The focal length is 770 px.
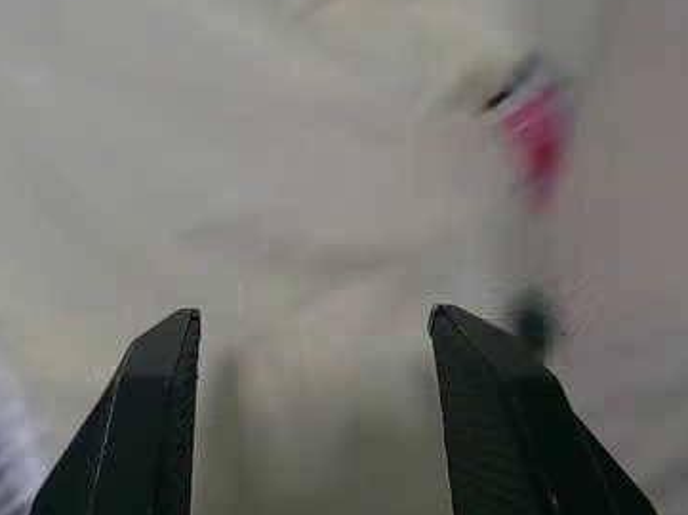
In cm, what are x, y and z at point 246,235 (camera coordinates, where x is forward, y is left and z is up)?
(16.0, 2.1, 0.5)

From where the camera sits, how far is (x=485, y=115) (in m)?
0.197

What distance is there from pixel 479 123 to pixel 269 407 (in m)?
0.089

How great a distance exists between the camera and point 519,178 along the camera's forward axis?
0.649 feet

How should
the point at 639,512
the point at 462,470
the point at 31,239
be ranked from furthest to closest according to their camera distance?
the point at 31,239 → the point at 462,470 → the point at 639,512

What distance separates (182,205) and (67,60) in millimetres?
44

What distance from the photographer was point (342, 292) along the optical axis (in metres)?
0.162

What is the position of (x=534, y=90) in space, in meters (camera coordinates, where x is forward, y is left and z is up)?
(0.212, -0.050, 0.045)

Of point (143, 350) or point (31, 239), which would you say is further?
point (31, 239)

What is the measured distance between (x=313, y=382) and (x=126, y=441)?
0.076 metres

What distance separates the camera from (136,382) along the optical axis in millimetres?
86

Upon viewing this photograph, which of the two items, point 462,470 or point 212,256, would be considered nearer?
point 462,470

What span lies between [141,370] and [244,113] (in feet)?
0.295

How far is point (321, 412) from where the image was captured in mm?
149

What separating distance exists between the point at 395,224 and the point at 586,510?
0.098m

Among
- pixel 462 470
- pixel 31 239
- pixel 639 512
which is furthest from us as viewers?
pixel 31 239

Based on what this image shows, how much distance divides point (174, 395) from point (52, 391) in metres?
0.063

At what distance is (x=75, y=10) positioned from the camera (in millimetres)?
171

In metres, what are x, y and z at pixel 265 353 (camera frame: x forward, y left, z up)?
(0.154, 0.016, -0.019)

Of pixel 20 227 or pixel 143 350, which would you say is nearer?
pixel 143 350

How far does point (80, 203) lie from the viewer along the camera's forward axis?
0.499 feet

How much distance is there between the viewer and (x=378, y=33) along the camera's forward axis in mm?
191

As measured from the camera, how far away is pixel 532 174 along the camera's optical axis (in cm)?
20.9
